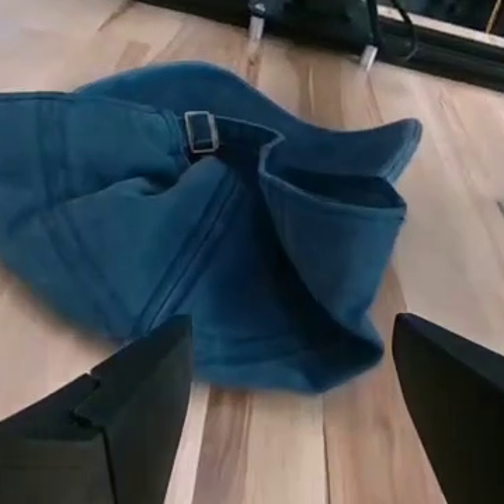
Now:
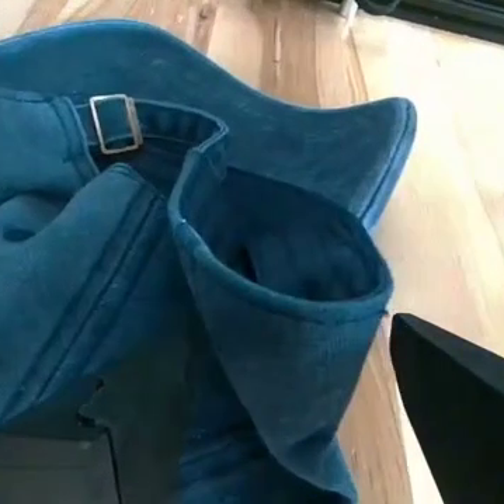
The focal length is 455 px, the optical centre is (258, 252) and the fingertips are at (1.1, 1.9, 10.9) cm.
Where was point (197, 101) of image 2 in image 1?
[255, 120]
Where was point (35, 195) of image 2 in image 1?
[149, 177]
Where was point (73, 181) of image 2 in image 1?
[174, 169]
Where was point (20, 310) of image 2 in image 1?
[160, 235]
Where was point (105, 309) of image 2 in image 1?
[211, 239]
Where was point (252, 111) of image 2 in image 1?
[293, 130]
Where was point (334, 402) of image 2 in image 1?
[372, 276]
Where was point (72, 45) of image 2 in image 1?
[166, 77]
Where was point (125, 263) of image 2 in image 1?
[222, 212]
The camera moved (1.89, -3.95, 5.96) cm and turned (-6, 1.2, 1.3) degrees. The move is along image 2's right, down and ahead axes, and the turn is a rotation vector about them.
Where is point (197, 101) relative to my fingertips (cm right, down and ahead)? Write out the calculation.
Same point in image 1: (255, 120)
Lens distortion: small
Corrected for the turn = (255, 120) rotated by (6, -1.2, -1.3) degrees = (242, 67)
Shift in x = 242 - 197 = 45 px
Pixels from centre = 242 - 258 = -16 px
Depth = (focal length × move right - pixels from centre × move ahead) / shift = (455 × 1.89 - (-16) × 5.96) / 45 = (859.95 - (-95.36)) / 45 = 955.31 / 45 = 21.2 cm
Right of the camera = (x - centre x) × depth / focal length = (197 - 258) × 21.2 / 455 = -2.8 cm
Down from the camera = (y - centre y) × depth / focal length = (101 - 252) × 21.2 / 455 = -7.0 cm
Offset = (right, down, depth) - fingertips = (-2.8, -7.0, 21.2) - (1.1, 1.9, 10.9) = (-3.9, -8.9, 10.3) cm
Between the fingers? no
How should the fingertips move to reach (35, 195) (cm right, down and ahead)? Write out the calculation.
Same point in image 1: (149, 177)
Lens distortion: small
Corrected for the turn = (149, 177) rotated by (6, -1.2, -1.3) degrees = (134, 129)
Shift in x = 134 - 35 = 99 px
Pixels from centre = 134 - 258 = -124 px
Depth = (focal length × move right - pixels from centre × move ahead) / shift = (455 × 1.89 - (-124) × 5.96) / 99 = (859.95 - (-739.04)) / 99 = 1598.99 / 99 = 16.2 cm
Right of the camera = (x - centre x) × depth / focal length = (35 - 258) × 16.2 / 455 = -7.9 cm
Down from the camera = (y - centre y) × depth / focal length = (195 - 252) × 16.2 / 455 = -2.0 cm
Offset = (right, down, depth) - fingertips = (-7.9, -2.0, 16.2) - (1.1, 1.9, 10.9) = (-9.0, -3.9, 5.3) cm
Between the fingers? no
